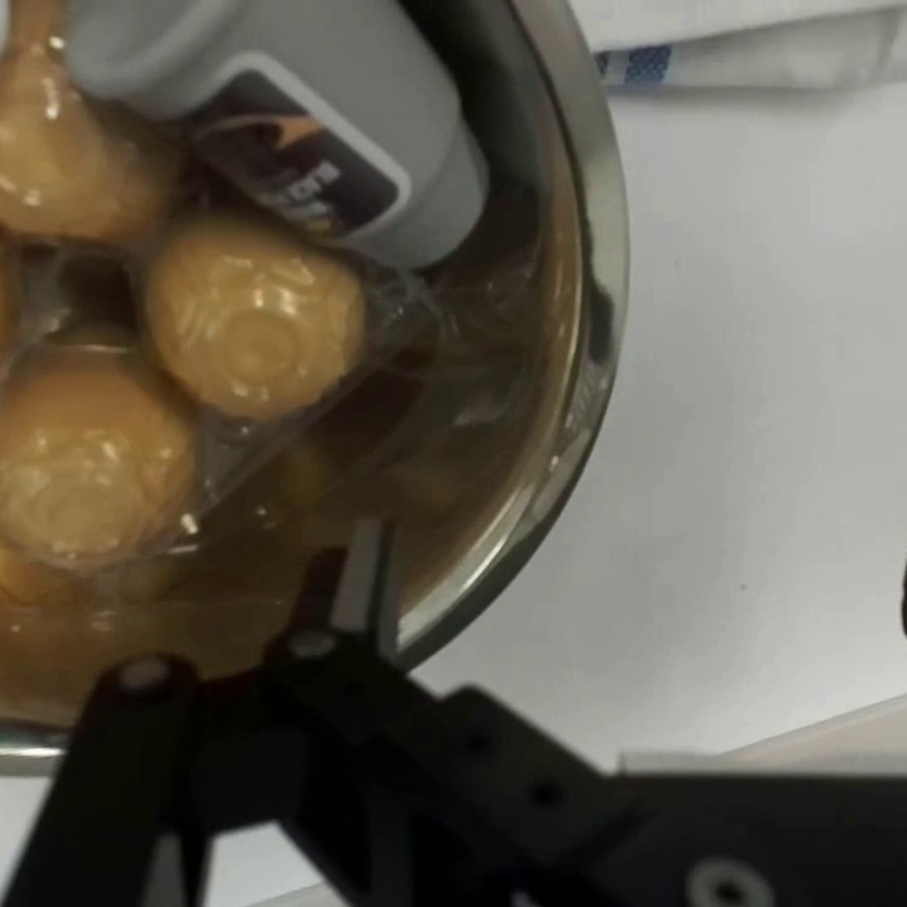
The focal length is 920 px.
Input: Is the brown food located at (256, 300) more than 2 cm in width?
A. Yes
B. No
Output: A
Input: Give an estimate of the distance between the brown food located at (256, 300) and the printed label located at (273, 136).
A. 2 cm
B. 3 cm
Output: B
Input: Looking at this photo, what's the depth of the printed label located at (273, 136)?
A. 6 cm
B. 9 cm
C. 4 cm
D. 13 cm
Output: D
Input: Find the distance between the brown food located at (256, 300) and the camera.
A. 8 cm
B. 15 cm
Output: B
